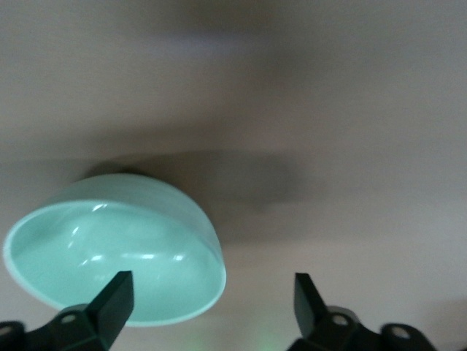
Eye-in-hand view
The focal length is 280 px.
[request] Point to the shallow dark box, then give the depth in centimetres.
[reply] I don't see a shallow dark box.
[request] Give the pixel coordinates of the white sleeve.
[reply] I don't see the white sleeve anywhere in the frame.
